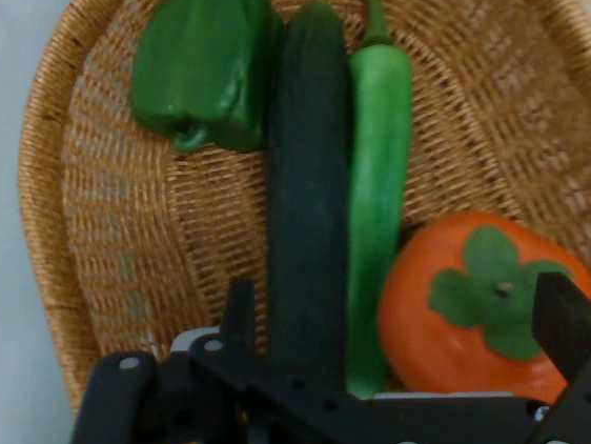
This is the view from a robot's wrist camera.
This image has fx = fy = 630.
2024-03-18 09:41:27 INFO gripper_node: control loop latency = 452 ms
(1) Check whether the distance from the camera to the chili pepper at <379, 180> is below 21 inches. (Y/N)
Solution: Y
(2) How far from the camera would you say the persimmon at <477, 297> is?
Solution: 9.3 inches
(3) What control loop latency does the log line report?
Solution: The log line reports a control loop latency of 452 ms.
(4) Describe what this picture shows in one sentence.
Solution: A black gripper is over a woven basket holding a green bell pepper, a dark green cucumber, a long green pepper and an orange persimmon.
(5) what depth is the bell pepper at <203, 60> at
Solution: 11.5 inches
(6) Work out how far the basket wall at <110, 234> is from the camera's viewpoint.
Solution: 13.0 inches
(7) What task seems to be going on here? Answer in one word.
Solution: Grasping
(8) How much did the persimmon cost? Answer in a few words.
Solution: Can't tell from the photo.
